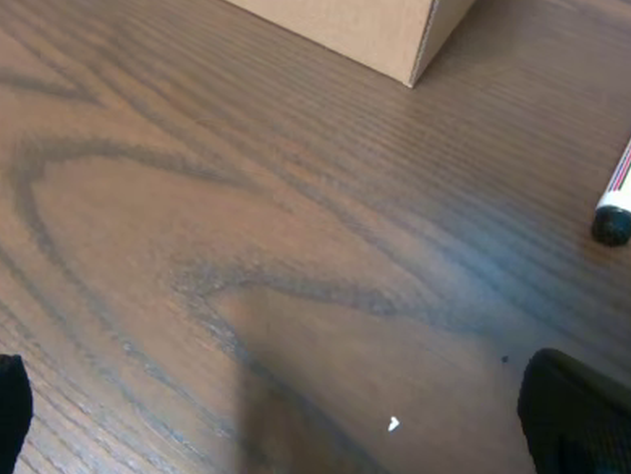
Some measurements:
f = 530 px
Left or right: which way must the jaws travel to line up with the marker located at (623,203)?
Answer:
right
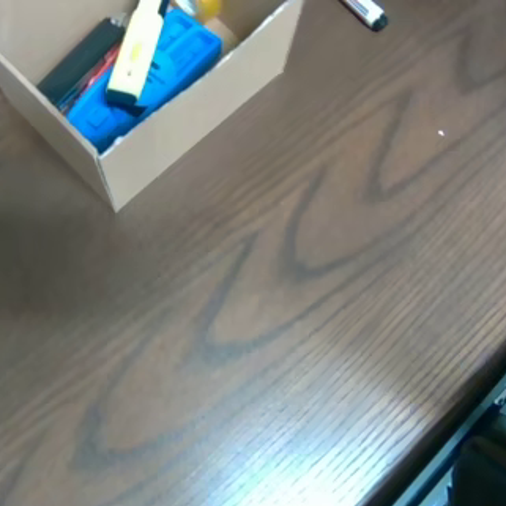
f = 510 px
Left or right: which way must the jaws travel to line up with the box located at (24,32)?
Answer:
left
